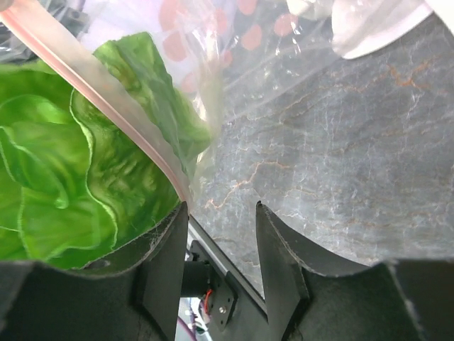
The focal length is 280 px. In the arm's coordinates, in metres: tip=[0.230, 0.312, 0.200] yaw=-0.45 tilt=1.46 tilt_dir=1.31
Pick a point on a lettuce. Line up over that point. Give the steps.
Lettuce: pixel (82, 192)
Going straight down, the gripper lands at: (411, 245)
Error right in the image ≈ -0.029 m
Error up in the image ≈ 0.007 m
Image right, in the arm's axes = (cos(yaw), sin(yaw)) = (cos(-0.45), sin(-0.45)) = (0.900, -0.435)
Image up, in the arm's axes = (-sin(yaw), cos(yaw)) = (0.435, 0.900)
Move = error right · image right + error up · image up = -0.029 · (0.900, -0.435) + 0.007 · (0.435, 0.900) = (-0.023, 0.019) m
New position = tip + move = (0.230, 0.312) + (-0.023, 0.019) = (0.207, 0.331) m
Distance to move = √((-0.023)² + 0.019²) = 0.030 m
Lined up already (within 0.02 m)? 0.030 ≥ 0.02, so no
